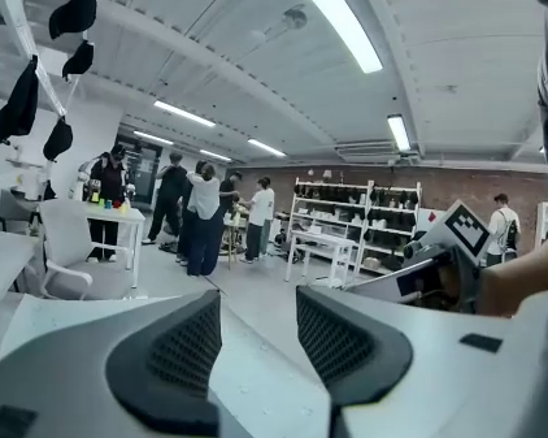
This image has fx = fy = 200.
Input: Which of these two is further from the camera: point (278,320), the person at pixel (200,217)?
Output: The person at pixel (200,217)
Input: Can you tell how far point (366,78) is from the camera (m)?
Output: 2.056 metres
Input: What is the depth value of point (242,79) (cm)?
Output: 230.7 centimetres
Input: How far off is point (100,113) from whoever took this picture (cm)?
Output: 324.4 centimetres
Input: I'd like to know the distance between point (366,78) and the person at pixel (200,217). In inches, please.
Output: 113.0 inches
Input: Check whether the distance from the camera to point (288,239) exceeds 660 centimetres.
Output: No
